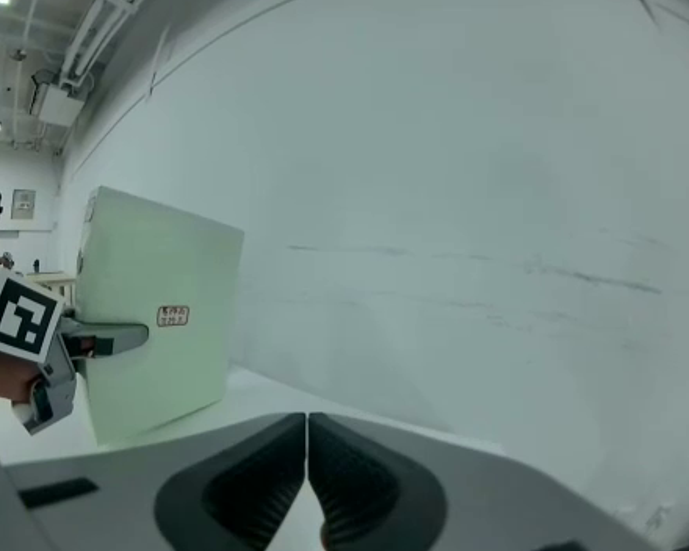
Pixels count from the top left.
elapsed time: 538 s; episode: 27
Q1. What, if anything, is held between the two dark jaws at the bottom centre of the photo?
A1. Nothing is visibly held between the two dark jaws, which appear to be closed together.

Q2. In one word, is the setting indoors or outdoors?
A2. Indoors

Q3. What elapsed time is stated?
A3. 538 seconds

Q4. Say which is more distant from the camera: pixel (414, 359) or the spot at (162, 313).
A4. Pixel (414, 359).

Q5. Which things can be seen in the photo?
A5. The photo shows a pale green panel-like object with a small red mark, a second gripper with a black-and-white square marker, a pair of dark jaws, a scuffed white wall, and pipes near the ceiling.

